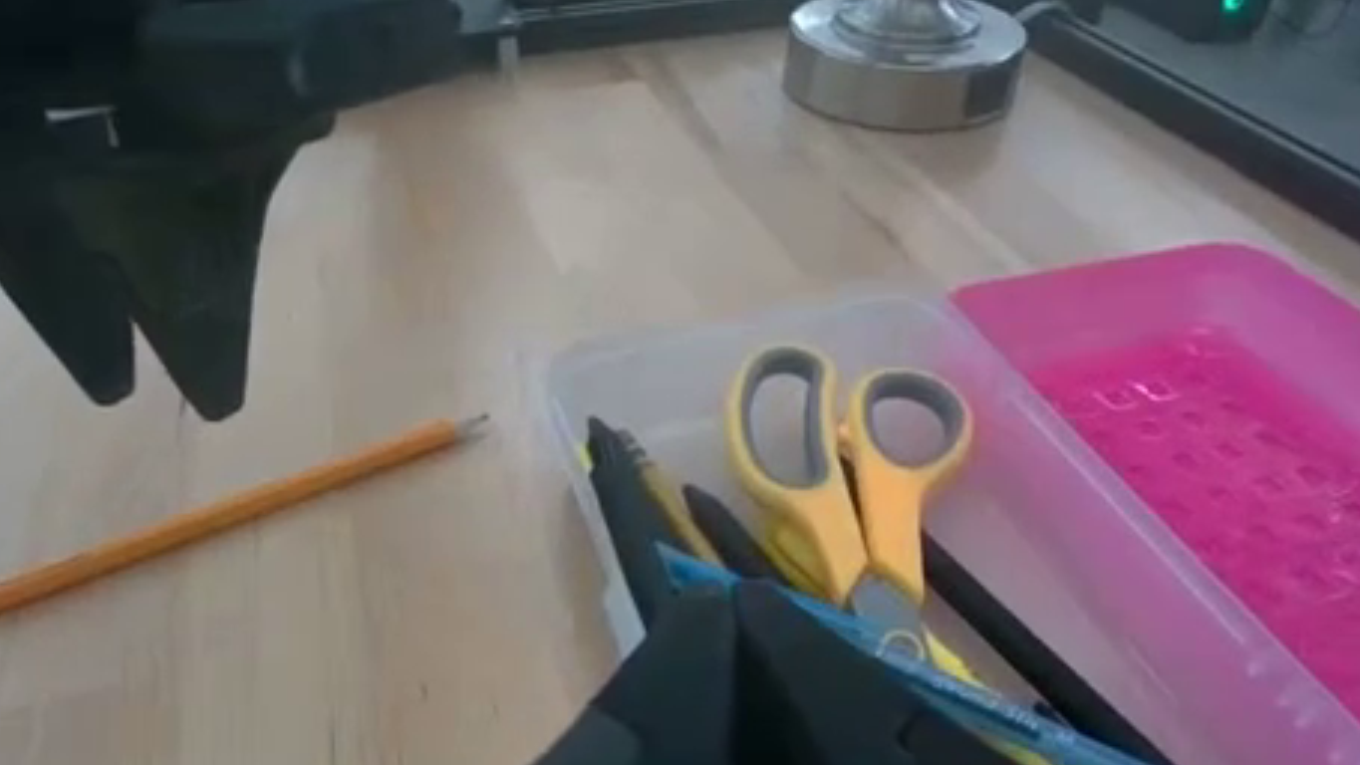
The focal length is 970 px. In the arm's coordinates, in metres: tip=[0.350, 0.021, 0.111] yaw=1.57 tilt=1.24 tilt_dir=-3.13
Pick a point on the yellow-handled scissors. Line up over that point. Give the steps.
Yellow-handled scissors: pixel (862, 539)
Where the gripper would land: below the image
Offset right in the image ≈ 0.044 m
Offset up in the image ≈ 0.117 m
Image right, in the arm's axes = (cos(yaw), sin(yaw)) = (cos(1.57), sin(1.57)) = (0.001, 1.000)
Image up, in the arm's axes = (-sin(yaw), cos(yaw)) = (-1.000, 0.001)
Move = offset right × image right + offset up × image up = 0.044 × (0.001, 1.000) + 0.117 × (-1.000, 0.001) = (-0.117, 0.044) m
New position = tip + move = (0.350, 0.021) + (-0.117, 0.044) = (0.233, 0.065) m
Distance to move = √((-0.117)² + 0.044²) = 0.125 m
Lined up before the move (within 0.02 m)? 0.125 ≥ 0.02, so no
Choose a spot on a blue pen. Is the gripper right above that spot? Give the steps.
Blue pen: pixel (1026, 730)
Where the gripper would land: below the image
Offset right in the image ≈ 0.073 m
Offset up in the image ≈ 0.062 m
Image right, in the arm's axes = (cos(yaw), sin(yaw)) = (cos(1.57), sin(1.57)) = (0.001, 1.000)
Image up, in the arm's axes = (-sin(yaw), cos(yaw)) = (-1.000, 0.001)
Move = offset right × image right + offset up × image up = 0.073 × (0.001, 1.000) + 0.062 × (-1.000, 0.001) = (-0.062, 0.073) m
New position = tip + move = (0.350, 0.021) + (-0.062, 0.073) = (0.288, 0.094) m
Distance to move = √((-0.062)² + 0.073²) = 0.096 m
Lined up (within 0.02 m)? 0.096 ≥ 0.02, so no
